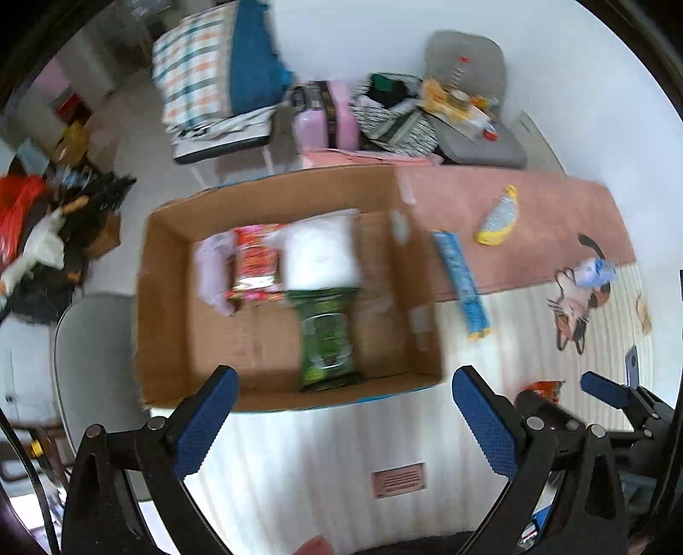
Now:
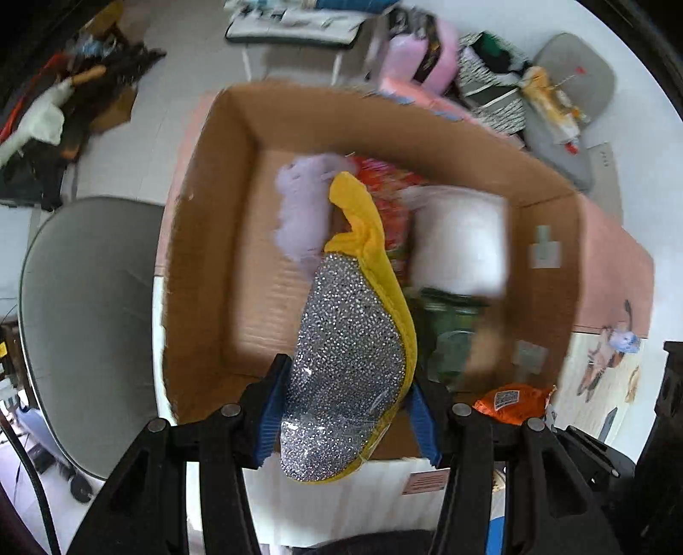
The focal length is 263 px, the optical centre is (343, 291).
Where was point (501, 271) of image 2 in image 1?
[348, 262]
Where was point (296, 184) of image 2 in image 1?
[204, 256]
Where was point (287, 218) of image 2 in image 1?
[202, 278]
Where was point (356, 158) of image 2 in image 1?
[238, 228]
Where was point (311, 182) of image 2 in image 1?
[211, 252]
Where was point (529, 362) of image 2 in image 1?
[420, 325]
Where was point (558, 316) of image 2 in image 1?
[420, 272]
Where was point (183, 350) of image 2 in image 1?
[150, 361]
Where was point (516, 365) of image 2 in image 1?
[416, 334]
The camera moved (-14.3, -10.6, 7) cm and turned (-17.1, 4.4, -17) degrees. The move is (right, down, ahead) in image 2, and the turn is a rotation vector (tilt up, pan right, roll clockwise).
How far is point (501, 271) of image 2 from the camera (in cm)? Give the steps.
Same point in image 1: (348, 262)
Lens distortion: too large to triangulate
Estimated depth ≈ 21.7 cm
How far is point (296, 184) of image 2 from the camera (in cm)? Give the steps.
Same point in image 1: (204, 256)
Lens distortion: too large to triangulate
Estimated depth ≈ 20.7 cm
